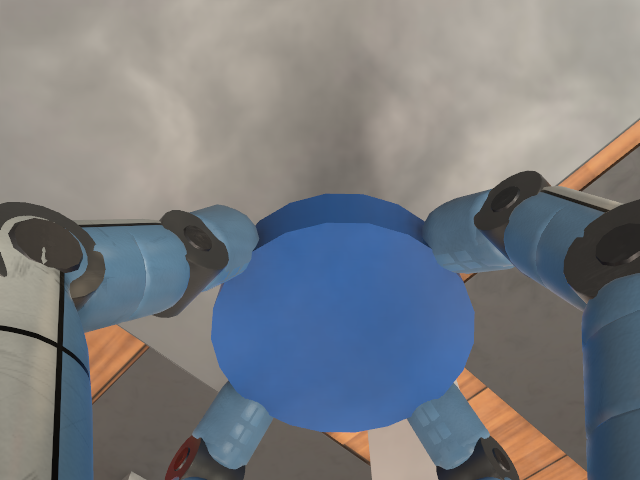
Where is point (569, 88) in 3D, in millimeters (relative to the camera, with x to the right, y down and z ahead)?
(99, -60, 194)

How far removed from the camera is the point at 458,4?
18.1 cm

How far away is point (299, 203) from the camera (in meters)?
0.13

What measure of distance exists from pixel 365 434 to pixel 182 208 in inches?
54.78

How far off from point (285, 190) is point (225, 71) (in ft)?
0.18

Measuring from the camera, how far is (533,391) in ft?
4.46

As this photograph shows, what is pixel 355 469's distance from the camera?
151.1 cm

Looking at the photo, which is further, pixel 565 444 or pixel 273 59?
pixel 565 444

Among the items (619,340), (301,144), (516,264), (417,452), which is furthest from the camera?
(417,452)

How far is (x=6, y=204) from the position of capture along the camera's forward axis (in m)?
0.07

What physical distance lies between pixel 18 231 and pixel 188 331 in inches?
7.61

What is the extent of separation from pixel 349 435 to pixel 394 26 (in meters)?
1.44

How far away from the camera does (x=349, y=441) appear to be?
1.47 metres

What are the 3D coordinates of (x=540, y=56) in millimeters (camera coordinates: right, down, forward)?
(85, -71, 189)

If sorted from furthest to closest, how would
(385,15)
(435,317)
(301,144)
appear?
(301,144) > (385,15) > (435,317)

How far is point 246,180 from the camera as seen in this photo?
0.21 meters

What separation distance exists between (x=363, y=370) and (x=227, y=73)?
12.7 cm

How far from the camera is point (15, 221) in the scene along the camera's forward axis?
66 mm

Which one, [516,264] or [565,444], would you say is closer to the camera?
[516,264]

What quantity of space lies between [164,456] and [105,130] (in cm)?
152.7

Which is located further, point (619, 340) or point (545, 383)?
point (545, 383)

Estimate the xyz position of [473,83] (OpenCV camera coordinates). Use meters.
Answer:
(0.061, -0.062, 0.193)

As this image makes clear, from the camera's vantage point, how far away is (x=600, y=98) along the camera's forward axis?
0.641 ft
